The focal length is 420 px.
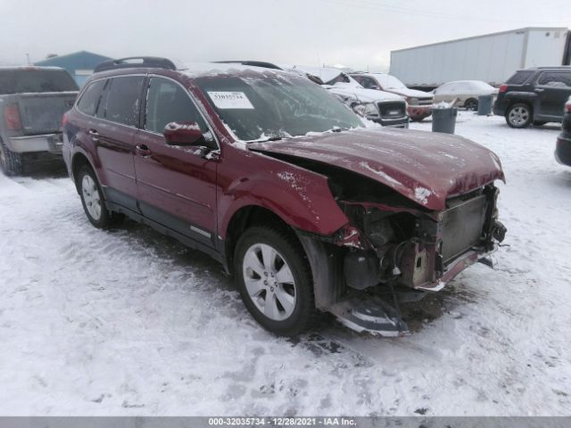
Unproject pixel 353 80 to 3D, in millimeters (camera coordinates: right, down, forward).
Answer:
(2326, -4546, 14328)

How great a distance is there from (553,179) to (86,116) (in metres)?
6.90

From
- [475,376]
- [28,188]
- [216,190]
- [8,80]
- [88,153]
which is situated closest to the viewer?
[475,376]

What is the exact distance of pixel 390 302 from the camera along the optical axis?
2857 mm

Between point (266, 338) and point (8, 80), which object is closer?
point (266, 338)

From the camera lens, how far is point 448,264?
2852 millimetres

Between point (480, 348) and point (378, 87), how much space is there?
45.2 feet

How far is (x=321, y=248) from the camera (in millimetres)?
2545

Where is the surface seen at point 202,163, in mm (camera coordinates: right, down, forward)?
(-633, -382, 3189)

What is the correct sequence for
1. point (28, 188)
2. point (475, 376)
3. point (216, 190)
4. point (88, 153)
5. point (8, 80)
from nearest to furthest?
point (475, 376) → point (216, 190) → point (88, 153) → point (28, 188) → point (8, 80)

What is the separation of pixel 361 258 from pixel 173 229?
6.24 ft

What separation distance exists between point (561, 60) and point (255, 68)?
19.2 metres

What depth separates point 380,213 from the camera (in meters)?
2.65

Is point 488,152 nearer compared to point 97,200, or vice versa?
point 488,152

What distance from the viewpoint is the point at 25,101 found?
276 inches

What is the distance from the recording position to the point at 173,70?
11.9ft

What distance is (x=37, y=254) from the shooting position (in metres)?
4.36

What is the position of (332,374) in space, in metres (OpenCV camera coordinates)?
(0.29, 0.99, 2.58)

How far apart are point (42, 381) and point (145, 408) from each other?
725 millimetres

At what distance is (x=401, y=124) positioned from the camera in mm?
10789

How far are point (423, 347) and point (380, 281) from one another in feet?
2.10

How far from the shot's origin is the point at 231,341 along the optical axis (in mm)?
2904
